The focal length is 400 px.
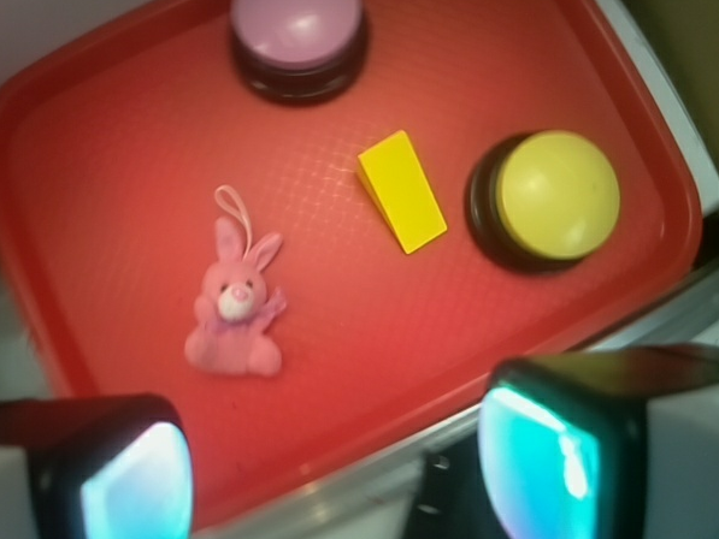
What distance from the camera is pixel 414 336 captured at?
0.783 ft

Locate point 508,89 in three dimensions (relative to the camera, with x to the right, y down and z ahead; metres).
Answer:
(0.098, -0.118, 0.260)

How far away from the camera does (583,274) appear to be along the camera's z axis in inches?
9.95

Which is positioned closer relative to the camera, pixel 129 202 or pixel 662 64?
pixel 129 202

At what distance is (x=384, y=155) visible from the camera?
0.727 ft

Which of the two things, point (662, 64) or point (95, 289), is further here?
point (662, 64)

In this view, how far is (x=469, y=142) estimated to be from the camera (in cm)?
25.4

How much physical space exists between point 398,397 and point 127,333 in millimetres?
165

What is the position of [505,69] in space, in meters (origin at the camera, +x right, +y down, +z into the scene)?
(0.096, -0.132, 0.262)

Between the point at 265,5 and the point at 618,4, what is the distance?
0.278 metres

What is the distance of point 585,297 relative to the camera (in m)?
0.252

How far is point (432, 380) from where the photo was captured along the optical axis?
0.237 metres

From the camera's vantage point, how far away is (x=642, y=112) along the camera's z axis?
0.849 ft

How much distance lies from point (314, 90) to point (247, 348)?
0.517 feet

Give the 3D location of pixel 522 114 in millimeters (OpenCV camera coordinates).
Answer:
(106, -101, 259)

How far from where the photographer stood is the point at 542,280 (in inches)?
9.81

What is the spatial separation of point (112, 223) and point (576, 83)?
314mm

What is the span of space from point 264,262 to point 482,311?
0.441 feet

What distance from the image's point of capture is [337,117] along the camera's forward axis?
248 millimetres

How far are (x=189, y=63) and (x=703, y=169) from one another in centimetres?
38.1
